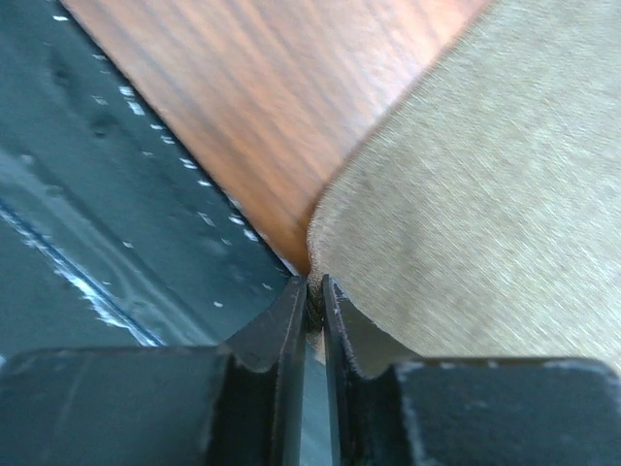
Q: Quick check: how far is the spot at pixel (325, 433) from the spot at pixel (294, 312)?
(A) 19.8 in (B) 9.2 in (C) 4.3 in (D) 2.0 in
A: C
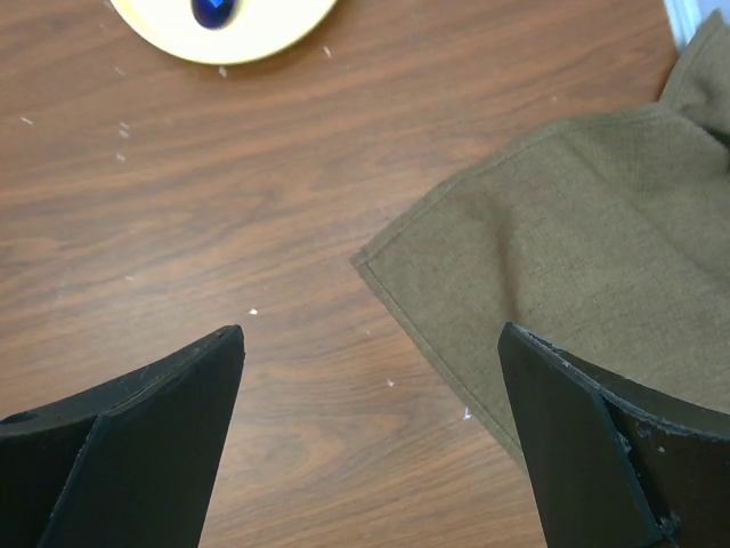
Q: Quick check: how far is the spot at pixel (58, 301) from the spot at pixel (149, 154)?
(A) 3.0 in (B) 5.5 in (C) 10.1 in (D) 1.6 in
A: B
